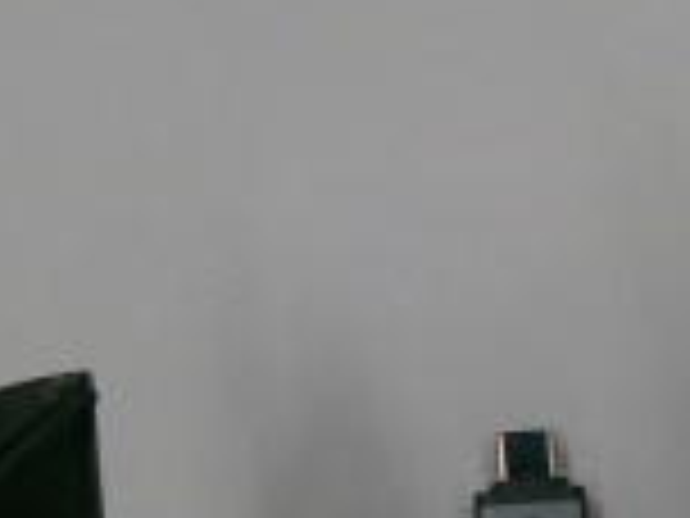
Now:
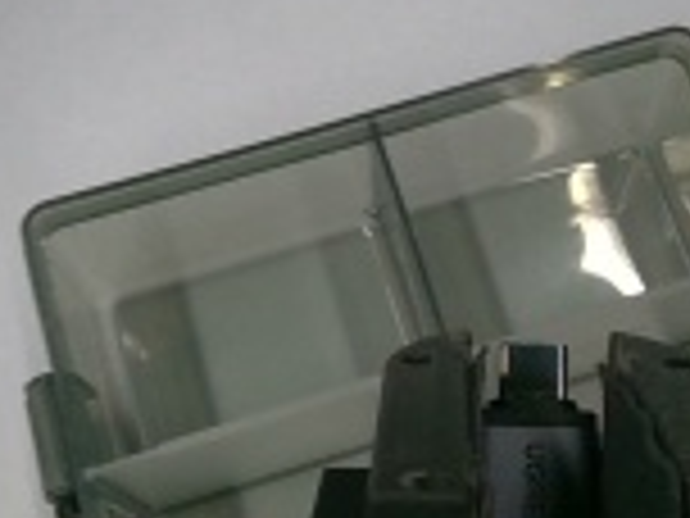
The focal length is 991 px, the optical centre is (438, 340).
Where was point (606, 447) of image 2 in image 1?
on the gripper
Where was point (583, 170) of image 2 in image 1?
out of view
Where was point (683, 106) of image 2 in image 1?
out of view
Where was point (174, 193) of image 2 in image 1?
out of view
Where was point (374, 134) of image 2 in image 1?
out of view
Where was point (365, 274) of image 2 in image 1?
out of view
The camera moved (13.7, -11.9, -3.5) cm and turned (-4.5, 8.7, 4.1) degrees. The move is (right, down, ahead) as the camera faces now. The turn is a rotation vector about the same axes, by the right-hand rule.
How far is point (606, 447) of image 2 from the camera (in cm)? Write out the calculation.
In image 1: it moves with the camera, so can't triangulate
Estimated depth ≈ 9.4 cm
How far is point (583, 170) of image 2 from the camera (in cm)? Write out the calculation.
In image 1: out of view, so can't triangulate
Estimated depth ≈ 22.3 cm
